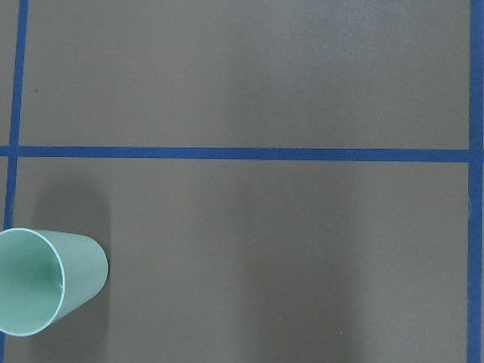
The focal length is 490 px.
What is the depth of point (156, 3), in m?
0.44
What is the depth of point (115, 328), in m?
0.43
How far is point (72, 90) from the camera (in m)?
0.45
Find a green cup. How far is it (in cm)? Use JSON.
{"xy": [34, 274], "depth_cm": 42.3}
